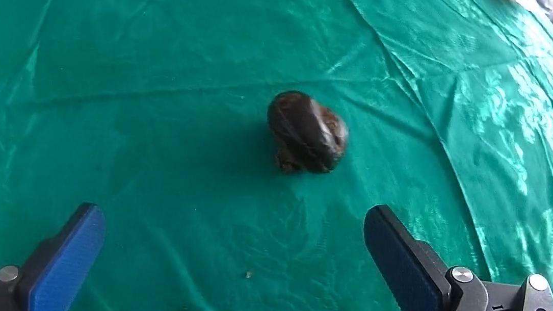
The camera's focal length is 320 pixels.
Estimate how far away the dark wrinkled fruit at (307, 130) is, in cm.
13.5
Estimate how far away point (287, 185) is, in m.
0.139
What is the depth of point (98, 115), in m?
0.147
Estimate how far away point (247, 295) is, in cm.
11.0
